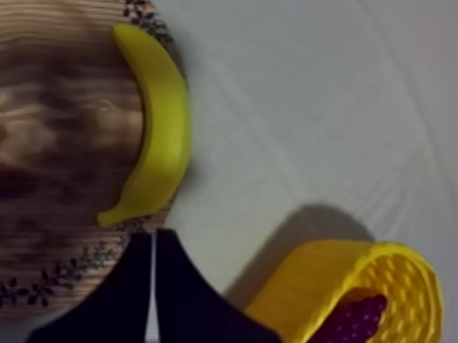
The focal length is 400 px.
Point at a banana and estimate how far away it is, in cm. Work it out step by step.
Position in the image: (160, 127)
Edge pixels: (142, 216), (156, 40)
Span in the image = √((156 − 142)² + (216 − 40)²) = 177 px
True span ≈ 12.5 cm
Depth = focal length × true span / span in the image = 400 × 12.5 / 177 = 28.2 cm
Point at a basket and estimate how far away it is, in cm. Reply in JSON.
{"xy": [306, 285], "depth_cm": 26.2}
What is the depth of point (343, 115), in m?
0.360
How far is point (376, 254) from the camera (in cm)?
23.7
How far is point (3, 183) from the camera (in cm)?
27.5
